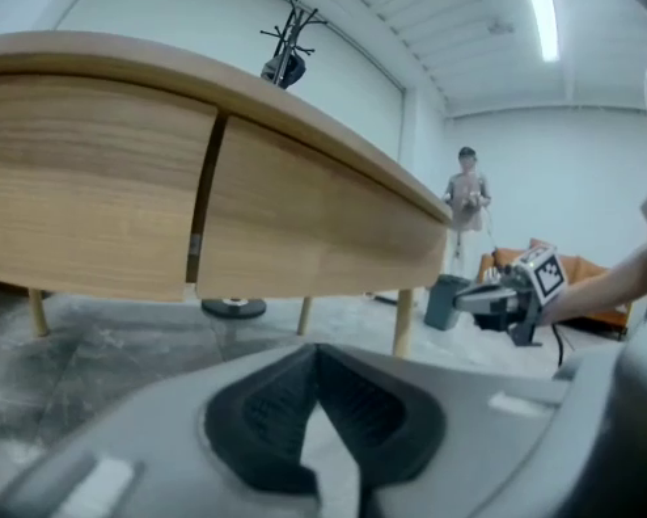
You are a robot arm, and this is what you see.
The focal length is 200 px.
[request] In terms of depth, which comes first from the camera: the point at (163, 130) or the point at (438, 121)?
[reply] point at (163, 130)
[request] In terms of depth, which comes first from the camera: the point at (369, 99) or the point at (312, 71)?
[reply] point at (312, 71)
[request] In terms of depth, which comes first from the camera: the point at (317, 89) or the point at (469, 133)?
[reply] point at (317, 89)
